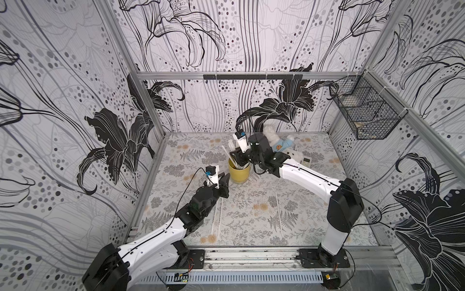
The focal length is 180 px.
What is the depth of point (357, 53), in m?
0.876
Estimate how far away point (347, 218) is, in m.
0.465
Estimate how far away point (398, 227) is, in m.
0.743
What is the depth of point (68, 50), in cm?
57.3
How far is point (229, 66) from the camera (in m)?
0.922
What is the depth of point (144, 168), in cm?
106.6
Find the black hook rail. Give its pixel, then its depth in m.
(205, 76), 0.925 m
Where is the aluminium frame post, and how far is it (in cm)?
(105, 7), 70.1 cm
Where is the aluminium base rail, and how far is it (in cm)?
(214, 258), 76.5 cm
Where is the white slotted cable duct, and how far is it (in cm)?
(290, 278), 71.2 cm
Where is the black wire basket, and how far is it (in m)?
(368, 107), 0.911 m
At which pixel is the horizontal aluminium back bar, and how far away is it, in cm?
(249, 75), 96.3 cm
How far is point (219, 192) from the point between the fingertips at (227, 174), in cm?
11.2
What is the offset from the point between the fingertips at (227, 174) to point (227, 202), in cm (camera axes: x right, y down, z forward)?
-0.4, 16.6, 13.2
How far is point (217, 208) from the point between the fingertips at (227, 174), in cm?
22.6
